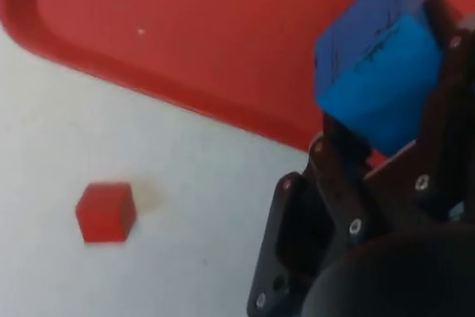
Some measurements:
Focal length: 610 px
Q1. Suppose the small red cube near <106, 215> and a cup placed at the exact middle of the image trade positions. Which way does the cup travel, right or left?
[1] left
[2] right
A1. [1] left

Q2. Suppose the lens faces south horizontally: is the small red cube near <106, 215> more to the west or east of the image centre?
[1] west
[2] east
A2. [2] east

